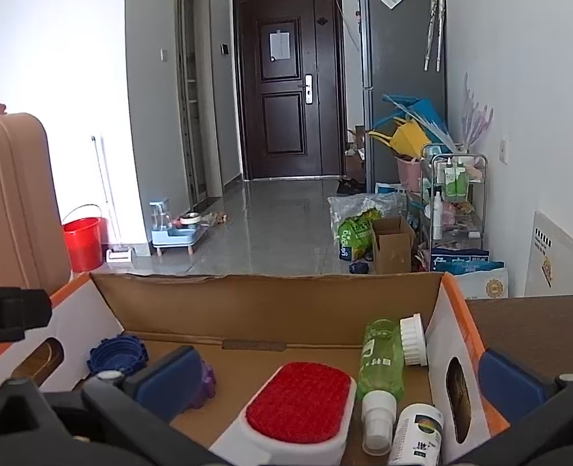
(1) I want to know how far the orange-rimmed cardboard box at (272, 295) is from the camera. Report lengths in cm. Roughly is fine. Say it as you would aloud.
Solution: thirty-five centimetres
(2) Depth to the spot at pixel (203, 95), please. Report lengths in cm. Roughly is fine. Say it as you would aloud.
Solution: three hundred eighty-two centimetres
(3) How far away does the green bottle at (382, 358) sit from the point where this was shot in cm? Roughly is fine. Say it as you would aloud.
Solution: twenty-eight centimetres
(4) I'd like the distance from the camera to the blue gear-shaped lid at (119, 355). Report lengths in cm. Roughly is fine. Say it as you would aloud.
Solution: thirty-three centimetres
(5) Could you estimate how far the red-topped white brush at (303, 401) is from the camera in cm? Roughly is fine. Say it as you would aloud.
Solution: twenty-one centimetres
(6) i need the depth for the white spray bottle at (418, 438)
Report lengths in cm. Roughly is fine. Say it as you would aloud.
Solution: twenty-one centimetres
(7) Of the spot at pixel (229, 31) and the spot at pixel (5, 52), which is a longer way from the camera?
Solution: the spot at pixel (229, 31)
